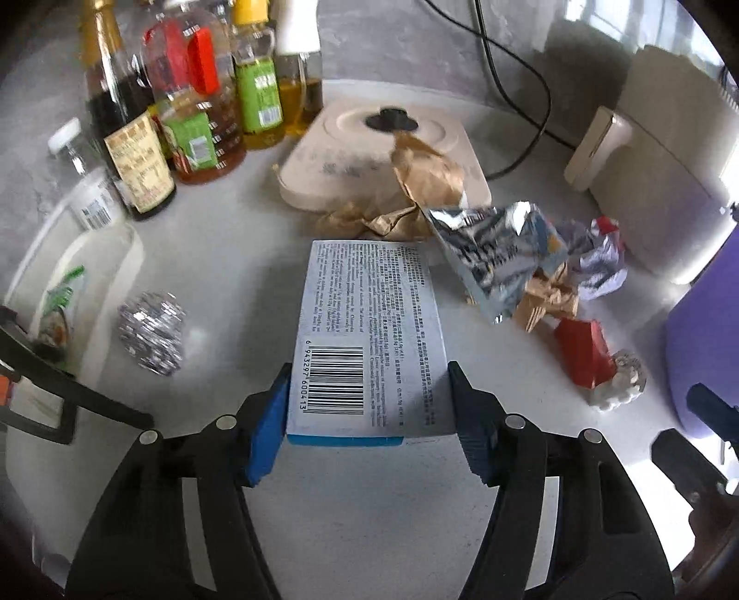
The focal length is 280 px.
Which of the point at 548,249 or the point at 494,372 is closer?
the point at 548,249

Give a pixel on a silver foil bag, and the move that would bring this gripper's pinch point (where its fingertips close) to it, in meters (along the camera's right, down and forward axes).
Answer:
[494, 259], offset (0.064, -0.054, 0.003)

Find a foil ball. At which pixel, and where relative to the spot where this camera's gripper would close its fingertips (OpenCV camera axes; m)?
(150, 333), offset (-0.113, -0.016, -0.015)

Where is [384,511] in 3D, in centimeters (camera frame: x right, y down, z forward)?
(0.8, 10.6, 11.0)

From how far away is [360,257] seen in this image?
14.4cm

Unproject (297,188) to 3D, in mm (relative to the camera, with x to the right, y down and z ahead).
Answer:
(-52, -79, 193)

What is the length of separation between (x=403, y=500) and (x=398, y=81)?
42.6 centimetres

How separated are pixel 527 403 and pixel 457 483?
64 millimetres

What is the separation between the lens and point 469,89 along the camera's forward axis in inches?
11.33

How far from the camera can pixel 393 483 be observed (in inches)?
4.67

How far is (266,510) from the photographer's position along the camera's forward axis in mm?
105

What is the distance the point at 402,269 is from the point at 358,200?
3.04 inches

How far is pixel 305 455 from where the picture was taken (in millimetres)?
124

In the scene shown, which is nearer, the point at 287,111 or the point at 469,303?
the point at 469,303

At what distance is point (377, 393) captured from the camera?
0.101 m

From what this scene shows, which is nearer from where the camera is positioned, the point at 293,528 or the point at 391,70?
the point at 293,528

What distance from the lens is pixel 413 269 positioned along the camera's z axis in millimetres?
141

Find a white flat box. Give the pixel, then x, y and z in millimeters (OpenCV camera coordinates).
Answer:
(370, 333), at (1, 15, 117)

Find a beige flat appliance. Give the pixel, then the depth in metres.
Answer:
[384, 139], 0.243 metres

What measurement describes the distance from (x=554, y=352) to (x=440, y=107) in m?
0.325

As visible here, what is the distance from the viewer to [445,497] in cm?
11.4
